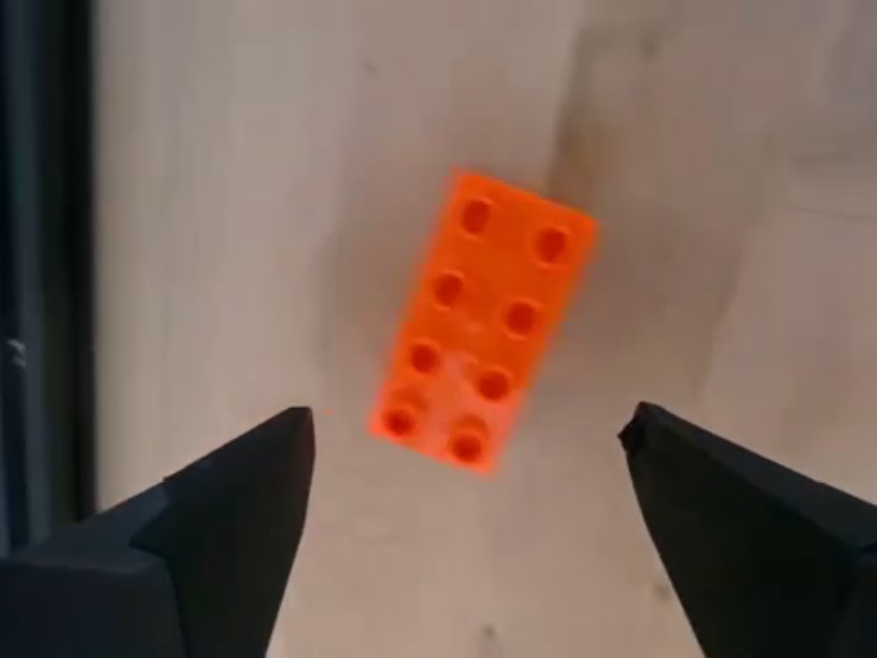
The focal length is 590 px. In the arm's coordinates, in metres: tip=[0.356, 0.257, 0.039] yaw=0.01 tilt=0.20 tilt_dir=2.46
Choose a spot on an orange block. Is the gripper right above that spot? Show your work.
Orange block: at (512, 245)
Spot straight below the gripper: (482, 419)
Gap right in the picture: about 0.004 m
Gap up in the picture: about 0.034 m
Picture right, in the arm's axes = (cos(yaw), sin(yaw)) = (cos(0.01), sin(0.01)) = (1.000, 0.010)
Picture up, in the arm's axes = (-sin(yaw), cos(yaw)) = (-0.010, 1.000)
Move = gap right * picture right + gap up * picture up = 0.004 * (1.000, 0.010) + 0.034 * (-0.010, 1.000) = (0.004, 0.034) m
New position = tip + move = (0.356, 0.257) + (0.004, 0.034) = (0.360, 0.291) m
Distance to move = sqrt(0.004^2 + 0.034^2) = 0.034 m
Lined up (within 0.02 m)? 0.034 >= 0.02, so no
